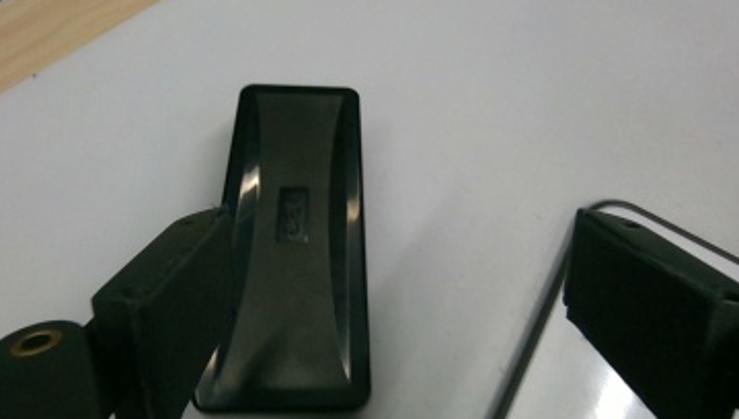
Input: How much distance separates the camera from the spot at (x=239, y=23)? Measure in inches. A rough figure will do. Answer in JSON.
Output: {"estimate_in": 10}
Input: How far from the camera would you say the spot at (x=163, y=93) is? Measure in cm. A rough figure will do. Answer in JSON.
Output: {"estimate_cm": 21}
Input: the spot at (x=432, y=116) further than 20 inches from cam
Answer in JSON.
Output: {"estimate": false}
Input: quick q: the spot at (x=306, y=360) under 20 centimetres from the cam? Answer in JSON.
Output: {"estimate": true}
